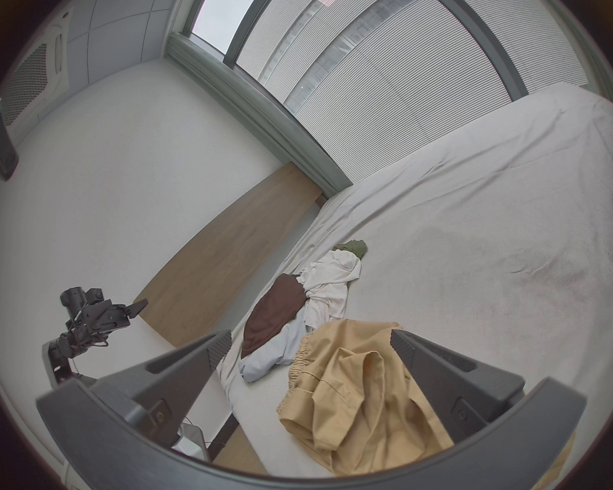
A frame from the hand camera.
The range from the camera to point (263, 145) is 137.9 centimetres.
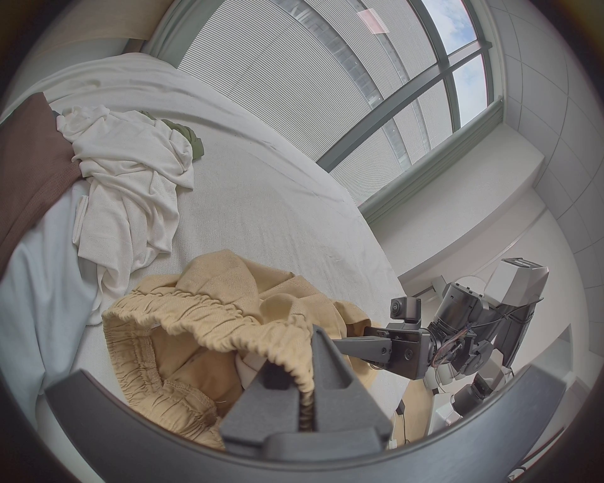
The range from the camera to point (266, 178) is 42.6 centimetres.
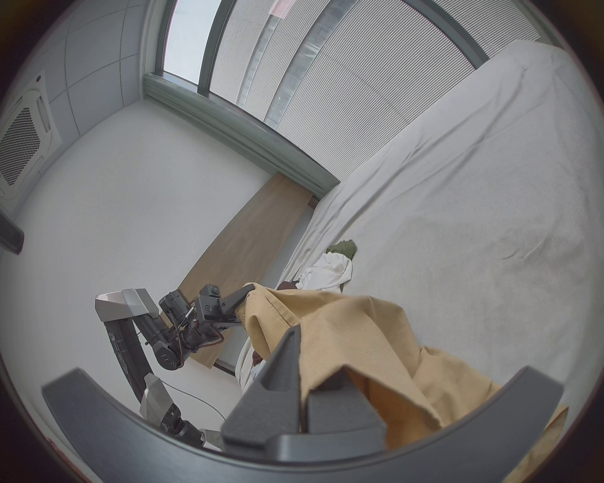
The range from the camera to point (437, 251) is 24.4 centimetres.
